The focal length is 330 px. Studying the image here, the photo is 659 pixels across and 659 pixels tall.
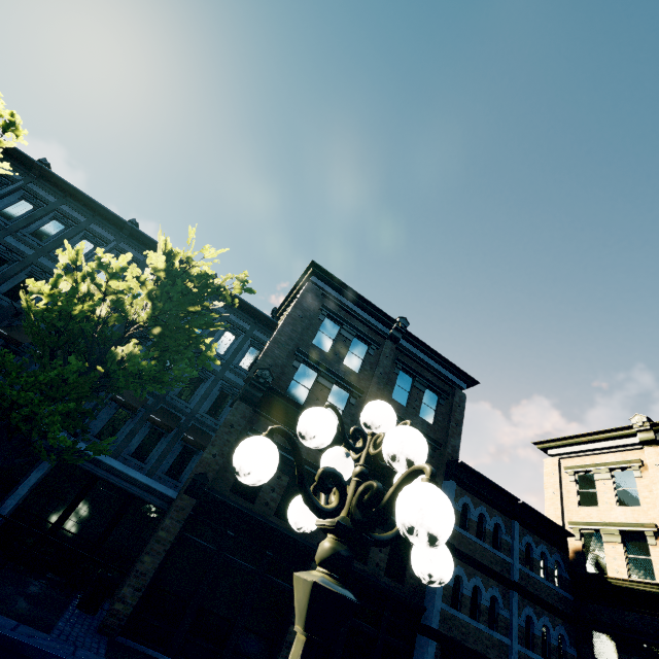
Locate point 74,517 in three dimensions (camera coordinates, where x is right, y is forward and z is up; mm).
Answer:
(-9481, 12258, -6991)

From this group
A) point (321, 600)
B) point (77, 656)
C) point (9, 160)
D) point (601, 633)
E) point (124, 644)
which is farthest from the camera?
point (9, 160)

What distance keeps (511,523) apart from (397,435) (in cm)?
1837

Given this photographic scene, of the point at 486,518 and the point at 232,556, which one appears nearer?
the point at 232,556

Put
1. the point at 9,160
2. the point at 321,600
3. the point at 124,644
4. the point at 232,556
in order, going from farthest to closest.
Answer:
the point at 9,160 > the point at 232,556 > the point at 124,644 > the point at 321,600

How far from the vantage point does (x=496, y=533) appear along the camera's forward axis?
1523cm

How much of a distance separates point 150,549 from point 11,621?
3.06 m

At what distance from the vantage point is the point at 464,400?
1850cm

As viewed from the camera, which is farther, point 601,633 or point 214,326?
point 601,633

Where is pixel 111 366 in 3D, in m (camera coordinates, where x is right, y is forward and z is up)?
(-6.01, 9.09, -1.01)

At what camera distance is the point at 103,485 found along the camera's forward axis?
1303 centimetres

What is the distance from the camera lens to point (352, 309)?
57.1 feet

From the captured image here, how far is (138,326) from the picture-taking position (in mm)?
10430

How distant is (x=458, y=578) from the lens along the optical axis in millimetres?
13398

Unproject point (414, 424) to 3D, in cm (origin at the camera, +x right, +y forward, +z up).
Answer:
(423, 1639, -474)

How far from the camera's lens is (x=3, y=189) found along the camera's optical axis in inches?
626

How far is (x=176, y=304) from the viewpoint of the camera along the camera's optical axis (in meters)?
10.1

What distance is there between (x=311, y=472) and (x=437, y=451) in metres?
6.99

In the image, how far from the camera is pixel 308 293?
16.4 m

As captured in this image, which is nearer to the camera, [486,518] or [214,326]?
[214,326]

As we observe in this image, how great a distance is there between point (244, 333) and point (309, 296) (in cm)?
487

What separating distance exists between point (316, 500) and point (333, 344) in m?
14.3

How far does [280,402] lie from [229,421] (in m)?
2.08
